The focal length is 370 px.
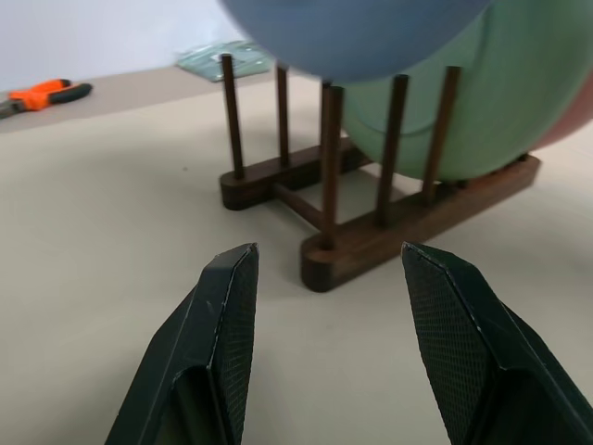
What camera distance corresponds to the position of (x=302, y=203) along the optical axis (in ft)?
0.73

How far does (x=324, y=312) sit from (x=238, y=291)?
0.10 m

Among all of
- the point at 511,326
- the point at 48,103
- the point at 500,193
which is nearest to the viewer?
the point at 511,326

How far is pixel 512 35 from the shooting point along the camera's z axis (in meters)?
0.15

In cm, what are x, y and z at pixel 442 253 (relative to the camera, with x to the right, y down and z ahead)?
(3.5, 0.7, 8.7)

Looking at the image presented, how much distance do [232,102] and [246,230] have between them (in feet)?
0.25

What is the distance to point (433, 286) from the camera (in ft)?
0.27

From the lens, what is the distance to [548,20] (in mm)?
147

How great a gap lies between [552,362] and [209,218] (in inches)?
7.76

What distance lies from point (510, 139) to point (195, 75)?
0.47 metres

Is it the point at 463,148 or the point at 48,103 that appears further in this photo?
the point at 48,103

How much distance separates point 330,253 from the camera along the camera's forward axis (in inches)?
6.96

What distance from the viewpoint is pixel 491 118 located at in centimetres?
17.6

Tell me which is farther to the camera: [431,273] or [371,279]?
[371,279]

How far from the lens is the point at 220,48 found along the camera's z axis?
0.59 meters

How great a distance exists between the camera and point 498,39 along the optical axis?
157 mm

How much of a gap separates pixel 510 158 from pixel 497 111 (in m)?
0.04

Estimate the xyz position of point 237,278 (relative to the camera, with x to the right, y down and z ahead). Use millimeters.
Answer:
(-12, 12, 78)

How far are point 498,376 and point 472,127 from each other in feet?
0.51

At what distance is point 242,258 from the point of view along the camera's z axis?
0.09 m

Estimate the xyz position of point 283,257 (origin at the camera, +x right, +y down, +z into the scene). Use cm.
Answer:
(-0.7, 1.8, 20.0)

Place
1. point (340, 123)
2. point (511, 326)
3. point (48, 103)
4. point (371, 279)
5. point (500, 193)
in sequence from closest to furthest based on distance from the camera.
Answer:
1. point (511, 326)
2. point (340, 123)
3. point (371, 279)
4. point (500, 193)
5. point (48, 103)

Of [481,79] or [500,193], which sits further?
[500,193]
